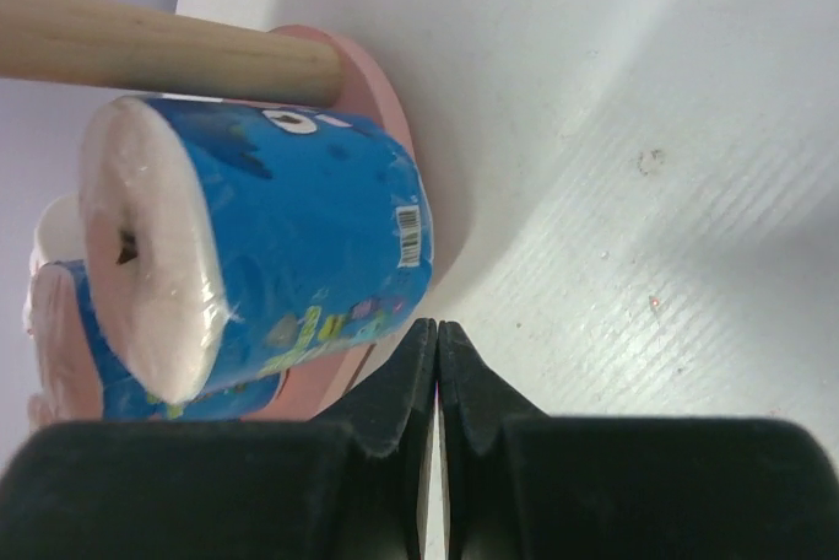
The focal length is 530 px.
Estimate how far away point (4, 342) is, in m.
0.558
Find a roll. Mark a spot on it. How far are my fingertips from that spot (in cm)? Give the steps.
Where the fingertips would meet: at (436, 330), depth ≈ 14.9 cm
Roll: at (254, 210), depth ≈ 16.8 cm
Ahead = object depth - fingertip depth = 16.8 - 14.9 = 1.9 cm
Right of the fingertips ≈ -5.8 cm
Down from the fingertips ≈ -3.5 cm
Distance = √(ahead² + right² + down²) = √(1.9² + (-5.8)² + (-3.5)²) = 7.0 cm
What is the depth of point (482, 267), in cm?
25.2
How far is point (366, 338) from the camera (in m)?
0.229
